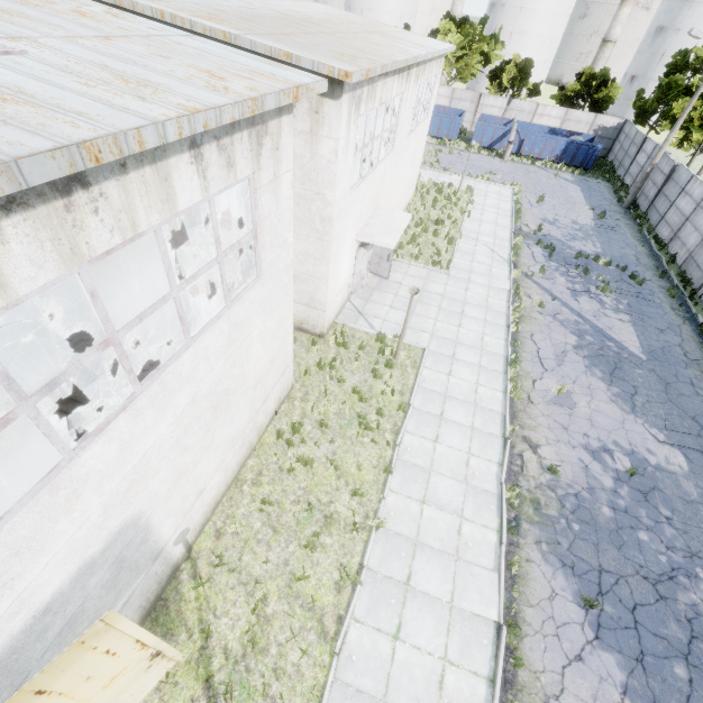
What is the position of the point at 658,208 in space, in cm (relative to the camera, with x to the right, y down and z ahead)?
(2206, -1027, 2599)

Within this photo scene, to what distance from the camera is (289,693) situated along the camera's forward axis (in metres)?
6.48

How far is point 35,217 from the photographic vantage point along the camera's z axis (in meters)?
3.07

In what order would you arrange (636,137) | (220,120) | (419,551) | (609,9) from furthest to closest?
1. (609,9)
2. (636,137)
3. (419,551)
4. (220,120)

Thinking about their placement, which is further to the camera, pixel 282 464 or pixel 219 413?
pixel 282 464

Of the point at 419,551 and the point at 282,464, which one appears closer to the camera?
the point at 419,551

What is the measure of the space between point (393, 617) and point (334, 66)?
11657 mm

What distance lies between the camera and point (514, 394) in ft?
40.7

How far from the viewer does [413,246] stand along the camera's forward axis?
65.2 ft

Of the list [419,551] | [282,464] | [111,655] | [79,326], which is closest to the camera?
[111,655]

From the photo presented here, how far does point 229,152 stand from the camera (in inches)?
205

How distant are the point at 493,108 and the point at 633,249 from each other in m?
27.0

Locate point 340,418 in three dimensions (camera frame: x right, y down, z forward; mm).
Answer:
(-330, 2069, 11073)

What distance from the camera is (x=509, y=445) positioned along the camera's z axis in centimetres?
1087

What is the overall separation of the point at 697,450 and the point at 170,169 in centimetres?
1626

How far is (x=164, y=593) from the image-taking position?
7.41 metres

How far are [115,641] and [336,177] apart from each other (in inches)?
398

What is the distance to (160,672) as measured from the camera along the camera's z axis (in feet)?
20.3

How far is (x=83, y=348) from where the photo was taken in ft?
38.8

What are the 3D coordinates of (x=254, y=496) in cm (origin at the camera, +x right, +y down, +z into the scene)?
(-229, 344, 844)

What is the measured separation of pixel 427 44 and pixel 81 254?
19.3 m

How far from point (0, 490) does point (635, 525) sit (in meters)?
16.0
